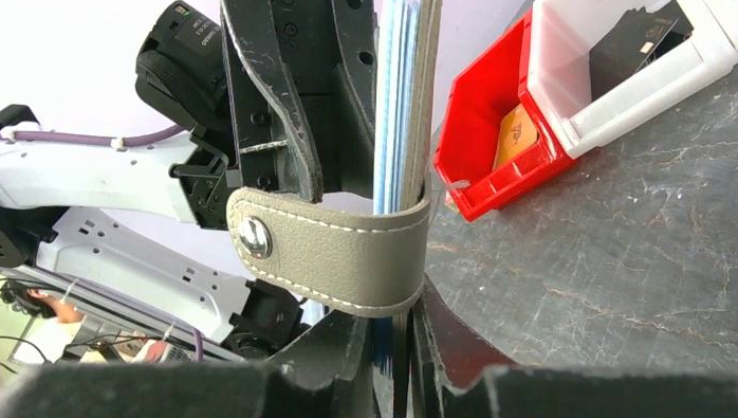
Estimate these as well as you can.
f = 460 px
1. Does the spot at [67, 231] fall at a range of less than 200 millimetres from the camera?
No.
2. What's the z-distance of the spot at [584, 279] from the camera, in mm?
307 millimetres.
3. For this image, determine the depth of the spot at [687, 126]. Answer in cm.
29.9 centimetres.
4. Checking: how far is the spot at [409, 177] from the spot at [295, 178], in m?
0.109 metres.
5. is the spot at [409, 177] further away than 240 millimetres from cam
No.
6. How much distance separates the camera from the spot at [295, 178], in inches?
7.8 inches.
